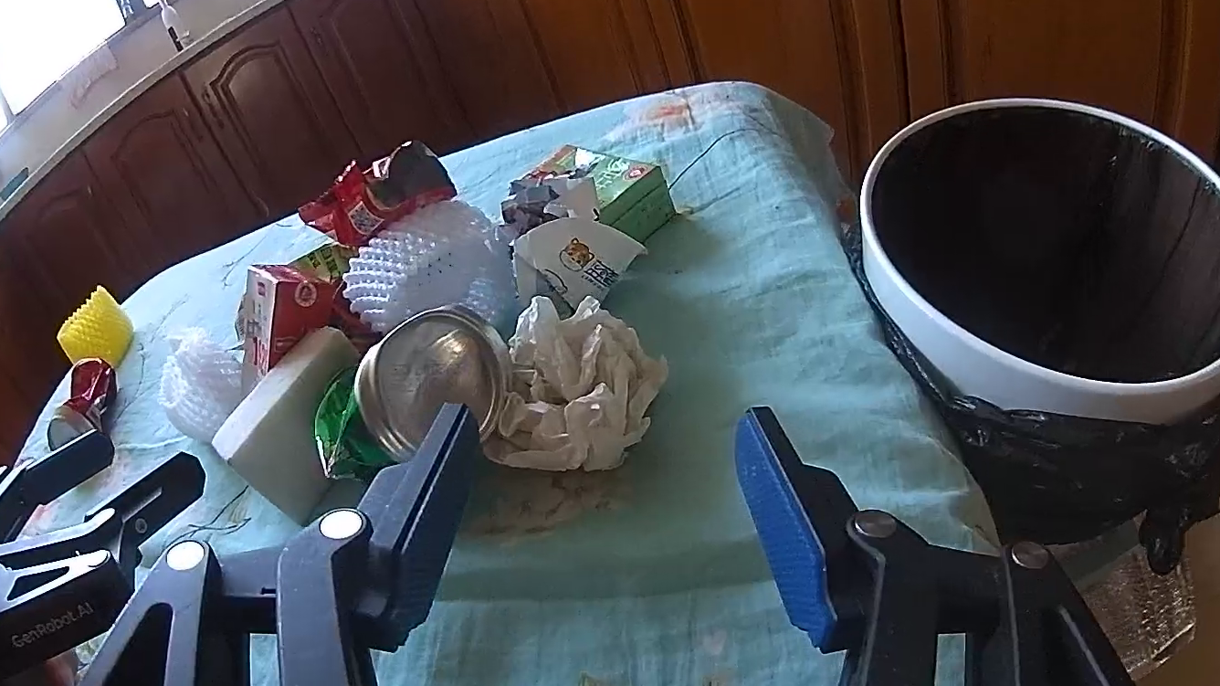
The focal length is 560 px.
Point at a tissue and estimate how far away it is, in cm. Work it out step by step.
Location: (583, 383)
Edges: (557, 470), (602, 309)
Apparent size = sqrt((602 - 557)^2 + (470 - 309)^2) = 167 px
Physical size: about 5.5 cm
Depth = focal length * physical size / apparent size = 560 * 5.5 / 167 = 18.4 cm
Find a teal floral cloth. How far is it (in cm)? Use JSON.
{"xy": [608, 663], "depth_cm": 13.3}
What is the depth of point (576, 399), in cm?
17.5
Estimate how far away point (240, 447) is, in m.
0.185
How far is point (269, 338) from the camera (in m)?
0.222
